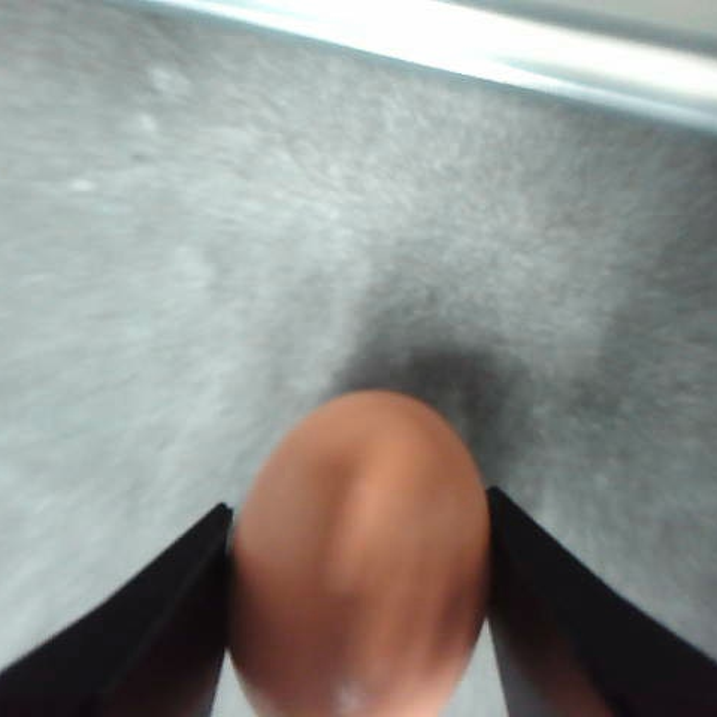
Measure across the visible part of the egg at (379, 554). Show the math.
Actual size ≈ 3.8 cm
Edges: (232, 554), (487, 554)
Apparent size = 487 - 232 = 255 px
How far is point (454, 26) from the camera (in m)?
0.112
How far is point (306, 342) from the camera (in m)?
0.147
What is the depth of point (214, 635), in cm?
10.1
